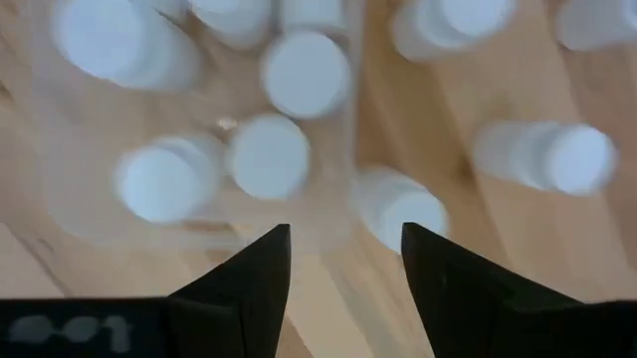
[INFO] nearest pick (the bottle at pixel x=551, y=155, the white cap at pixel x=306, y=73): white cap
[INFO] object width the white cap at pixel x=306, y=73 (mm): 39
